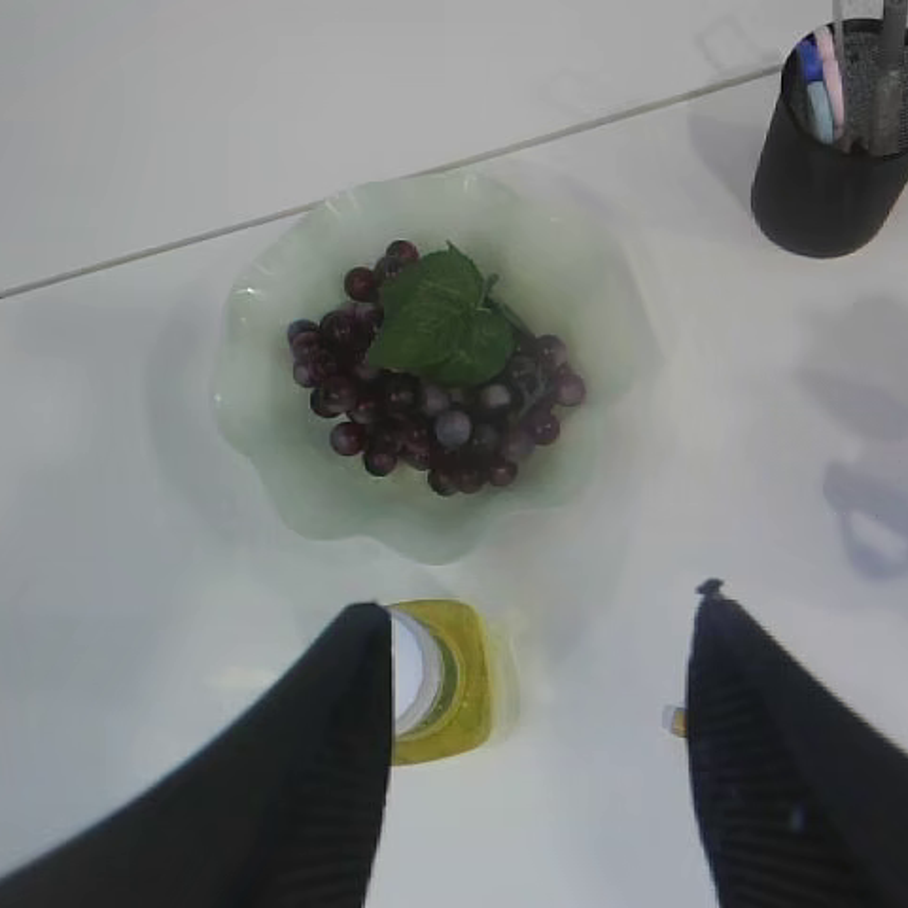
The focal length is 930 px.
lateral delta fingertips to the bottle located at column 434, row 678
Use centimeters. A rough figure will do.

Roughly 3 cm left for the bottle located at column 434, row 678.

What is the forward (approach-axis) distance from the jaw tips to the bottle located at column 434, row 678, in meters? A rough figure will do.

Estimated 0.15 m.

